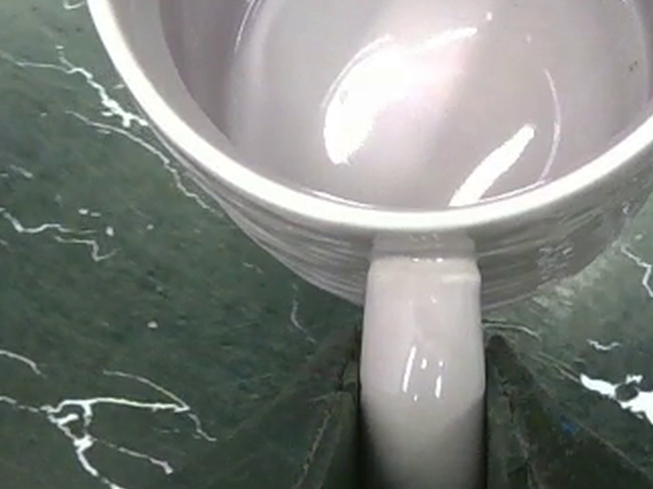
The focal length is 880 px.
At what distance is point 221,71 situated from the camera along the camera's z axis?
0.153 m

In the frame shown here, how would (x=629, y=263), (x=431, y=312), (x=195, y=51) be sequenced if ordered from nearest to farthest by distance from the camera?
(x=431, y=312) < (x=195, y=51) < (x=629, y=263)

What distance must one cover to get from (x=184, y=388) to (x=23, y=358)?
4.7 centimetres

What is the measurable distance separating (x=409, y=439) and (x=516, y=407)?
0.016 meters

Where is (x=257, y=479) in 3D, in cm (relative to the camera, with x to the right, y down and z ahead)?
(-0.6, 2.2, 8.4)

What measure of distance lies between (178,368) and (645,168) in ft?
0.596

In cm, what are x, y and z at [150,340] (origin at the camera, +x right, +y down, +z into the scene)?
(-5.0, 2.8, 26.3)

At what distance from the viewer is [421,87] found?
0.153 m

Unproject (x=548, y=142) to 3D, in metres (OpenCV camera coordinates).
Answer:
(0.038, -0.018, 0.147)

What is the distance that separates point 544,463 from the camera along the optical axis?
8.6 centimetres

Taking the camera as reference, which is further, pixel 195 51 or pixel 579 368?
pixel 579 368

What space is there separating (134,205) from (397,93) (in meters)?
0.126

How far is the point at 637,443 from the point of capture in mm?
257

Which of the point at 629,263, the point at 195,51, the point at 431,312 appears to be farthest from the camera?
the point at 629,263

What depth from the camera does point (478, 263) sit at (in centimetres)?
11.7

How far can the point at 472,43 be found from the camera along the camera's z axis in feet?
0.497

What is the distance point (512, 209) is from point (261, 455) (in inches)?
1.63

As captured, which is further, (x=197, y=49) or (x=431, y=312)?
(x=197, y=49)

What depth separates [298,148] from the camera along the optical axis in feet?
0.506

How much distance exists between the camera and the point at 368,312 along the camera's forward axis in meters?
0.117

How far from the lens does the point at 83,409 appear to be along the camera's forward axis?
267 millimetres

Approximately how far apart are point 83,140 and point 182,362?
70 mm
